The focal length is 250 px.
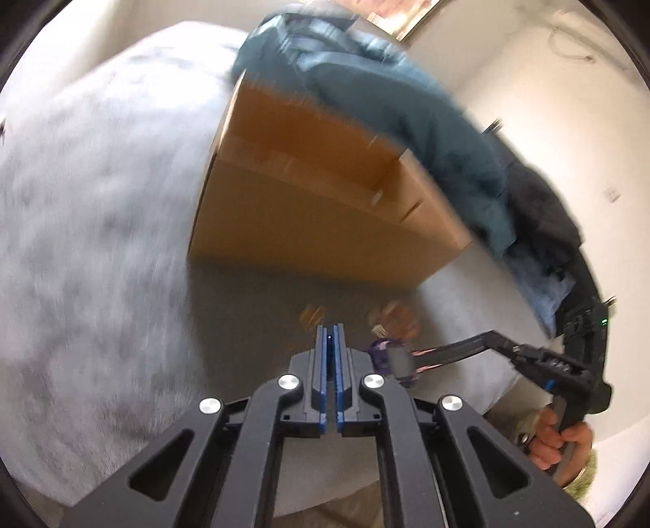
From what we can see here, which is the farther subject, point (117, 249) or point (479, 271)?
point (479, 271)

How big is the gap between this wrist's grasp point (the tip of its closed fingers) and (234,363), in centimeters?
9.2

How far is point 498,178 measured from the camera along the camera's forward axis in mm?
735

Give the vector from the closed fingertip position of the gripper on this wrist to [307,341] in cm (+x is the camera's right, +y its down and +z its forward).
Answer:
(-1.6, 2.8, 9.7)

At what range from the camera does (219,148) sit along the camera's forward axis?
13.0cm

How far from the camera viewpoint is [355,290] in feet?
1.001

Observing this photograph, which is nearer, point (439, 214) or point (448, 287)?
point (439, 214)

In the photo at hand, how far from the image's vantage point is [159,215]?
20.4 centimetres

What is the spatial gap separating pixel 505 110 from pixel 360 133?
1892 millimetres

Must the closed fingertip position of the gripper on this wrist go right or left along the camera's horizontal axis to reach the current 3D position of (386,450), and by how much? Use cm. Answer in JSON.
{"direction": "right", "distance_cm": 1.8}

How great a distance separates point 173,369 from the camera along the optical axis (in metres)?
0.148

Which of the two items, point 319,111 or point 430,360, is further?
point 319,111

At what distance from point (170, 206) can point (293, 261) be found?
0.146 m

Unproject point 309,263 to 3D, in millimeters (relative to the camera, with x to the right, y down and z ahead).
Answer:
(-15, -11, 247)

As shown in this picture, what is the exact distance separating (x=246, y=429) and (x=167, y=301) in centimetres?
15.5

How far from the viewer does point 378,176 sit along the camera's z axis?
0.432m

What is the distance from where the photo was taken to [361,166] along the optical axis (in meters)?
0.409

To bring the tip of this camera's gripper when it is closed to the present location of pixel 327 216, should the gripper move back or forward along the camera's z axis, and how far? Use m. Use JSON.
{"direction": "forward", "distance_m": 0.061}

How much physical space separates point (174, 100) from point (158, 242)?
0.342m

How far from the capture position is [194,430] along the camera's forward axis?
55 millimetres

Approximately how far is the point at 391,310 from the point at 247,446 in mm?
289

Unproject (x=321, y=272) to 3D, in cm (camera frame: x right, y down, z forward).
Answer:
(-0.3, -0.2, 26.8)

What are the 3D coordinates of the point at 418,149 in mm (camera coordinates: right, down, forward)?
(267, -357, 616)

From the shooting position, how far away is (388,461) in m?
0.051

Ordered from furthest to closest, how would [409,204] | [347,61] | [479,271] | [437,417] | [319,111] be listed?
1. [479,271]
2. [347,61]
3. [409,204]
4. [319,111]
5. [437,417]

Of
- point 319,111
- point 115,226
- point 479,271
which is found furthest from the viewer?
point 479,271

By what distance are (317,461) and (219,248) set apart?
0.200m
